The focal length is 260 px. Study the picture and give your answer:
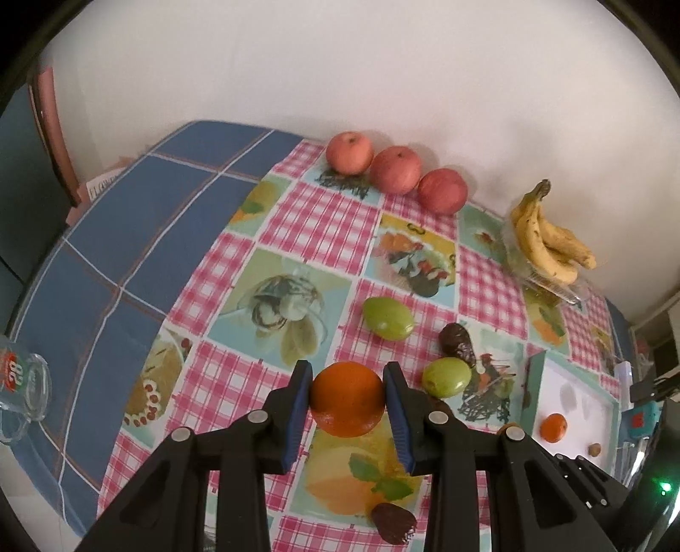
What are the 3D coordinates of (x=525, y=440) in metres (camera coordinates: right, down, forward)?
(0.054, 0.042, 0.056)

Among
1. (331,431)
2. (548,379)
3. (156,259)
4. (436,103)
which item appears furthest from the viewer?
(436,103)

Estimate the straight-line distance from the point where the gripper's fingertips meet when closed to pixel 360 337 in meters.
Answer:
0.126

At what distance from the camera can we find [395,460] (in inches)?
8.01

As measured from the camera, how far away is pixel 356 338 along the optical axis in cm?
25.5

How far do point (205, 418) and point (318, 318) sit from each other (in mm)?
144

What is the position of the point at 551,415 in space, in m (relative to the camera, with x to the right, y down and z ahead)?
(0.263, 0.148, 0.229)

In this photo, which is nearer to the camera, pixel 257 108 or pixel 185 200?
pixel 185 200

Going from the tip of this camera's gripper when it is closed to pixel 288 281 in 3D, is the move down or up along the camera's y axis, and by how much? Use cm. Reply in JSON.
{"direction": "up", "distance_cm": 5.2}

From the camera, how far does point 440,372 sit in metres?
0.221

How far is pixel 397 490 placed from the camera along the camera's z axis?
189 mm

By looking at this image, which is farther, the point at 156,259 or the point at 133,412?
the point at 156,259

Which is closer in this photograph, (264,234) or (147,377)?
(147,377)

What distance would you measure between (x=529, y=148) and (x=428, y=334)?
1.204ft

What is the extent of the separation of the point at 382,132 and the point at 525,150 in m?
0.253

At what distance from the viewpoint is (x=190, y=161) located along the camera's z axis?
1.092 ft

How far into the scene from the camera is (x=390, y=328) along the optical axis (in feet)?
0.772

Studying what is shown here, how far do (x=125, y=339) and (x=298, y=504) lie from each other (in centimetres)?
23.0

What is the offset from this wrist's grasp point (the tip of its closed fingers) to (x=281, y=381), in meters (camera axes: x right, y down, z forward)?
(-0.055, 0.039, 0.088)

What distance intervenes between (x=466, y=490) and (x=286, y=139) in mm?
503

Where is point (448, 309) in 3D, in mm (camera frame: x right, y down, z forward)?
(122, 12, 289)

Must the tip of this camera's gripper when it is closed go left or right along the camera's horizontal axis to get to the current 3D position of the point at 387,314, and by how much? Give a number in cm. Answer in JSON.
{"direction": "right", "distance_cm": 3.9}

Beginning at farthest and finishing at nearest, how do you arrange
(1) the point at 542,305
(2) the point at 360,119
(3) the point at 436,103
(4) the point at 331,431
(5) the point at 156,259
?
(2) the point at 360,119 > (1) the point at 542,305 > (3) the point at 436,103 > (5) the point at 156,259 > (4) the point at 331,431

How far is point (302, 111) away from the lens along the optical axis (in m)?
0.375

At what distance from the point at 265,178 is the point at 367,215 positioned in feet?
0.506

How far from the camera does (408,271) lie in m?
0.301

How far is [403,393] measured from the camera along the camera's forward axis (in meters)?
0.087
